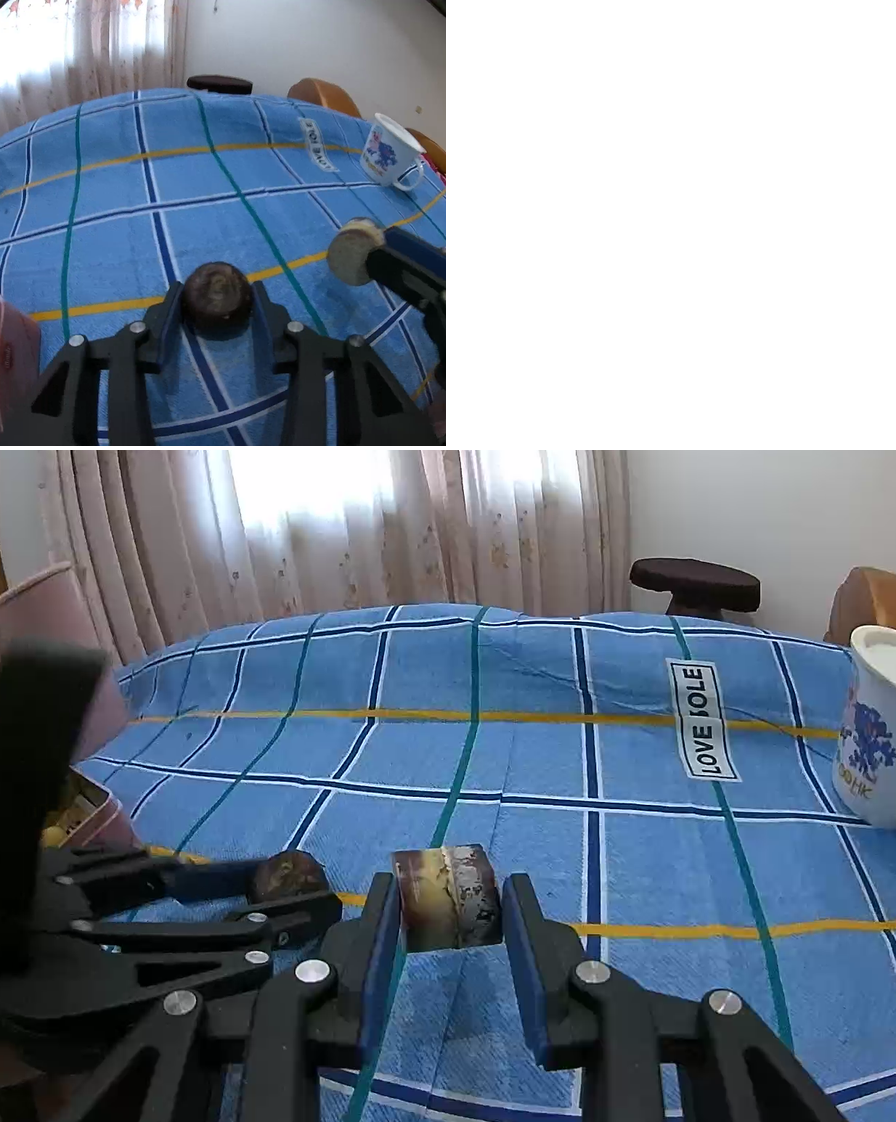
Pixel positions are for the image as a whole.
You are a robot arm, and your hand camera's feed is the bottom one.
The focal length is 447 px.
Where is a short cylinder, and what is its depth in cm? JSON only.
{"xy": [450, 896], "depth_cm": 12.0}
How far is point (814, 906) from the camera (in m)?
0.145
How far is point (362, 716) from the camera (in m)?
0.327
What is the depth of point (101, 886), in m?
0.129
